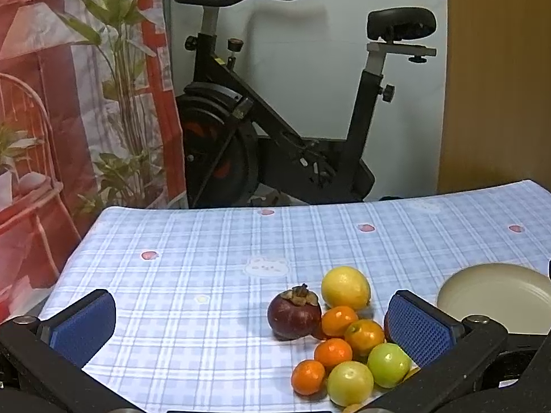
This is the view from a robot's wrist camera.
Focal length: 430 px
(1) I'd like to know the width of the lemon located at (x=344, y=285). Report lengths in mm.
Solution: About 60 mm
(2) How far away does the cream plate sit from the point where this was shot, in mm?
Solution: About 473 mm
(3) how far the cream plate located at (x=518, y=297) from the lemon located at (x=344, y=285)
Report lengths in mm.
Solution: About 247 mm
